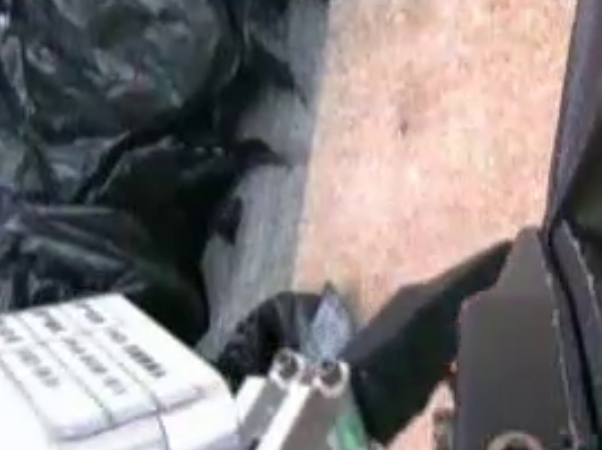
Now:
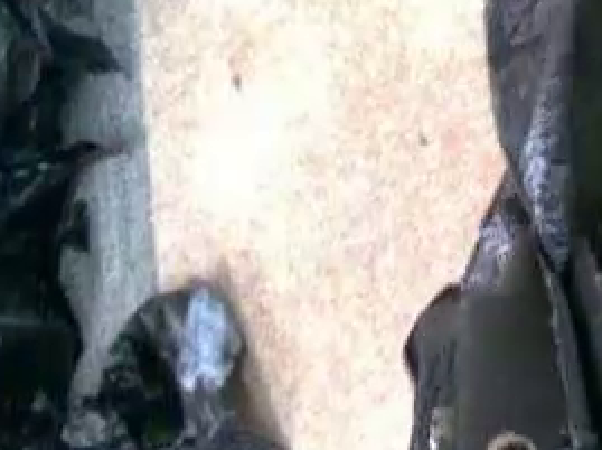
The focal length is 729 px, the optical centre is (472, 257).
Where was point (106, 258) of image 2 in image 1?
[247, 255]
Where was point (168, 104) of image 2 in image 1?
[336, 133]
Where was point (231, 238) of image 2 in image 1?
[367, 262]
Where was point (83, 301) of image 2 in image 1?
[218, 288]
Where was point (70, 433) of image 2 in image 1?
hidden
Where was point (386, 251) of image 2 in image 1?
hidden
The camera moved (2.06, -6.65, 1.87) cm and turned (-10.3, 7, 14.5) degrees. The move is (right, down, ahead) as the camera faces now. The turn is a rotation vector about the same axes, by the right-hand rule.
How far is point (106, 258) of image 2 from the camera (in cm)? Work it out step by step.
Match in image 1: (247, 255)
Lens distortion: small
Corrected for the turn = (247, 255) rotated by (10.3, -7, -14.5) degrees = (133, 192)
Shift in y = 192 - 258 = -66 px
Pixels from centre = 192 - 257 = -65 px
Depth = (focal length * move down - pixels from centre * move ahead) / shift = (729 * (-6.65) - (-65) * 1.87) / (-66) = (-4847.85 - (-121.55)) / (-66) = -4726.3 / (-66) = 71.6 cm
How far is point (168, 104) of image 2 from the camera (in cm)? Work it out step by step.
Match in image 1: (336, 133)
Lens distortion: small, but non-square pixels can throw off triangulation
Depth by eye ~ 66.1 cm
